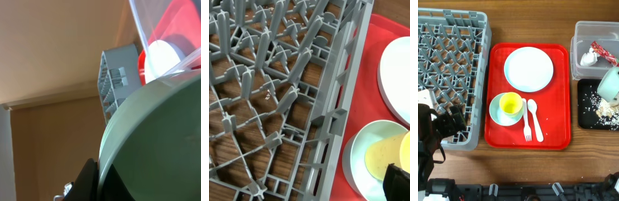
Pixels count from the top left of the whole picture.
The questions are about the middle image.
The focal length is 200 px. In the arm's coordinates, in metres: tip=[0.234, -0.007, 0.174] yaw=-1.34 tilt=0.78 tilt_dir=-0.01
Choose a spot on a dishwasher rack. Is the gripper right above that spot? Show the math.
Dishwasher rack: pixel (245, 86)
Where the gripper would land: (255, 169)
Offset right in the picture ≈ -0.022 m
Offset up in the picture ≈ 0.094 m
Picture right, in the arm's axes = (cos(yaw), sin(yaw)) = (cos(-1.34), sin(-1.34)) = (0.229, -0.973)
Picture up, in the arm's axes = (-sin(yaw), cos(yaw)) = (0.973, 0.229)
Move = offset right · picture right + offset up · picture up = -0.022 · (0.229, -0.973) + 0.094 · (0.973, 0.229) = (0.086, 0.043) m
New position = tip + move = (0.234, -0.007) + (0.086, 0.043) = (0.320, 0.036) m
Length of the move = √(0.086² + 0.043²) = 0.096 m
Lined up (within 0.02 m)? 0.096 ≥ 0.02, so no
